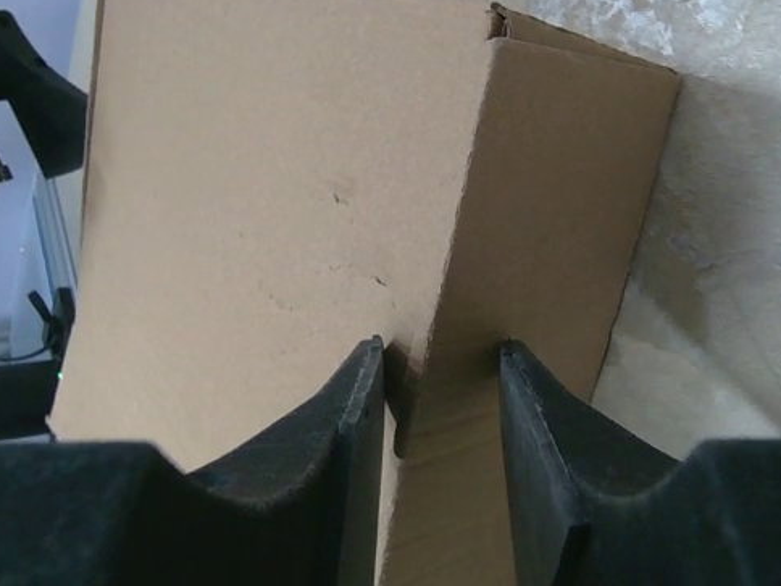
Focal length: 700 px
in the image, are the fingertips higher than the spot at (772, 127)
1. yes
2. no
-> 2.
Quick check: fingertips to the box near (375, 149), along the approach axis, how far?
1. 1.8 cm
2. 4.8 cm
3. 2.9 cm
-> 3.
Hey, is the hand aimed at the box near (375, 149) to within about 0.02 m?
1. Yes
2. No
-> 2.
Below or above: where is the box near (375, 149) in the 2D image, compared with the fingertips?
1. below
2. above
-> 2.
